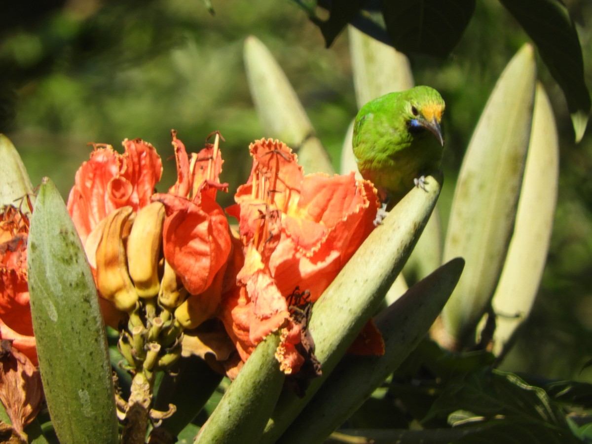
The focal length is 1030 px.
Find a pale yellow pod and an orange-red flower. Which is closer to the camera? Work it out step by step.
Pale yellow pod: at (489, 196), depth ~ 55.8 cm
Orange-red flower: at (291, 243), depth ~ 44.1 cm
Depths: 44.1 < 55.8
Closer: orange-red flower
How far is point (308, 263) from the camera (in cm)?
43.7
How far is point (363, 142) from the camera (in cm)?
68.9
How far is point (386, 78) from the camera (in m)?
0.61
